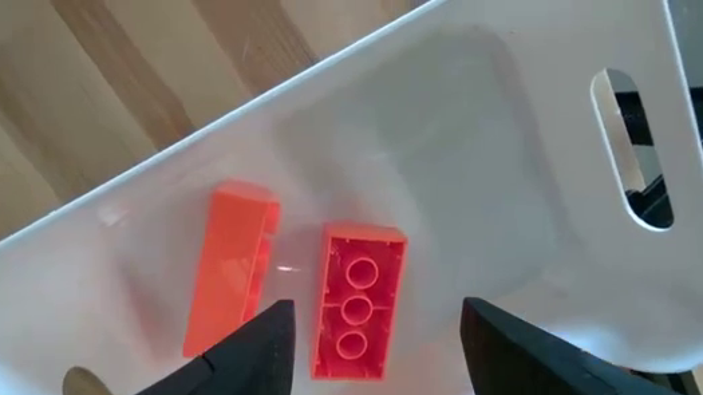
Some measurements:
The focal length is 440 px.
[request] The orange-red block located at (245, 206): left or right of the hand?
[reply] Left, as far as I can tell.
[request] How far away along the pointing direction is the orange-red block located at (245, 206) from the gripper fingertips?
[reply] Roughly 54 mm.
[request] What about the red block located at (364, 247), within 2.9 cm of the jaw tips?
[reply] No.
